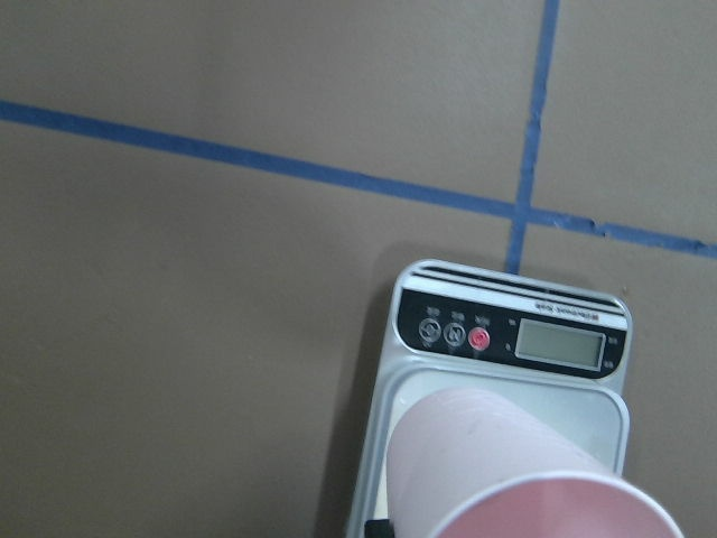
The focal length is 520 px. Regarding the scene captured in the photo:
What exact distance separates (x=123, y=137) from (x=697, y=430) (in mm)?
396

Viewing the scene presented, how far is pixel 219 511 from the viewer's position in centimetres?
28.7

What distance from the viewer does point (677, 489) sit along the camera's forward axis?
0.340 meters

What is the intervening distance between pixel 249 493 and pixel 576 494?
181 millimetres

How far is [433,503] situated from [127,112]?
244 millimetres

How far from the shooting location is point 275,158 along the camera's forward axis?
291 mm

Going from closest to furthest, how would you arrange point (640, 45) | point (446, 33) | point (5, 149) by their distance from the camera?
1. point (5, 149)
2. point (446, 33)
3. point (640, 45)

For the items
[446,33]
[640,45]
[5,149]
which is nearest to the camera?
[5,149]

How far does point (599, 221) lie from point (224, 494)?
27.7 cm

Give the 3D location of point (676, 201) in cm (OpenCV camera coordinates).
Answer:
(20.6, -4.6, 33.8)

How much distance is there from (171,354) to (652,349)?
0.295 meters

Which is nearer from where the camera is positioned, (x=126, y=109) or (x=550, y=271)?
(x=126, y=109)

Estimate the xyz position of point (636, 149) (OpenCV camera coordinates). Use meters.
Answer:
(0.177, -0.078, 0.332)

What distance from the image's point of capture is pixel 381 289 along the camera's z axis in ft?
0.993

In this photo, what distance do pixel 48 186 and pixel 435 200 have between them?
0.209 m

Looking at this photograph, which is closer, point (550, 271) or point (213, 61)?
point (213, 61)

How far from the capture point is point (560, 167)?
323 mm

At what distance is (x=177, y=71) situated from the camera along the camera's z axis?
0.921 feet

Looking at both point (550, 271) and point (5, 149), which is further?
point (550, 271)

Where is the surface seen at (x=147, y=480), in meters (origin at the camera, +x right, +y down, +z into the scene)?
(-0.114, 0.112, 0.280)

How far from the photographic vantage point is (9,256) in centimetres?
26.6

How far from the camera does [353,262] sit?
0.299 meters

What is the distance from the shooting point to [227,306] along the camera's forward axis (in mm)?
287
